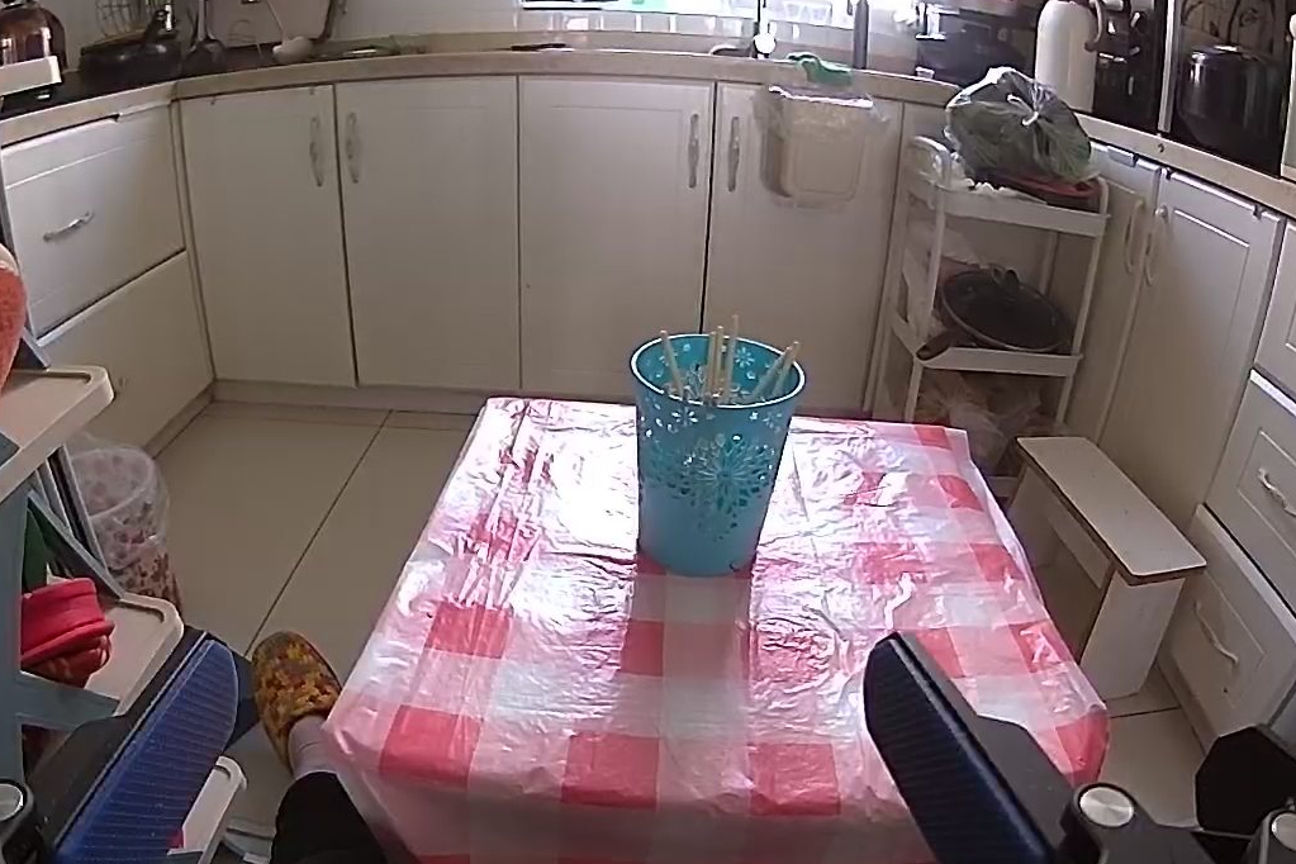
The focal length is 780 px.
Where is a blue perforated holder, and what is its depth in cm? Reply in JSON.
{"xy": [713, 459], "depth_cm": 54.3}
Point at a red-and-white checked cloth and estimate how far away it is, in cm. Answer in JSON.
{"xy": [679, 687], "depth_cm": 49.5}
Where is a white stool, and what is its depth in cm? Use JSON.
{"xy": [1121, 560], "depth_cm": 83.2}
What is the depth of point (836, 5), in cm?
172.5
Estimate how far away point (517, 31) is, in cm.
182.9
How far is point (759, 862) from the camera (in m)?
0.410
